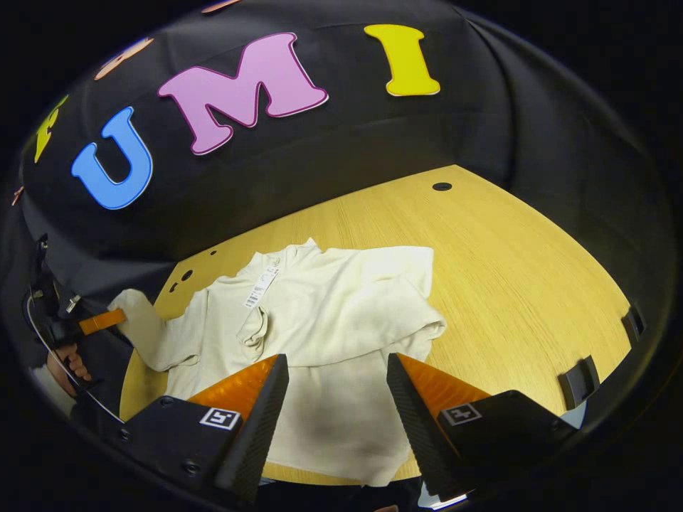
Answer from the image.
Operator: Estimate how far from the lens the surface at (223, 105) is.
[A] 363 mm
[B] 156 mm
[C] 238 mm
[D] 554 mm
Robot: [A] 363 mm
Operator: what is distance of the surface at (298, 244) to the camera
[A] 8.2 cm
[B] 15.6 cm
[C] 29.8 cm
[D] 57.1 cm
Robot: [D] 57.1 cm
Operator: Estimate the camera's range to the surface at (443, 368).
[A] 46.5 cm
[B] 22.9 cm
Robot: [B] 22.9 cm
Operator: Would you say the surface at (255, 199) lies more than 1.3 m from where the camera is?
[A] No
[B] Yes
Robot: [A] No
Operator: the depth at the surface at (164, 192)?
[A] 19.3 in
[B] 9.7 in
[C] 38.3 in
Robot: [A] 19.3 in
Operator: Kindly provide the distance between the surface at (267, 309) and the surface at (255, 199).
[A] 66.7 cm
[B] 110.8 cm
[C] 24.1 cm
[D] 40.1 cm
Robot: [D] 40.1 cm
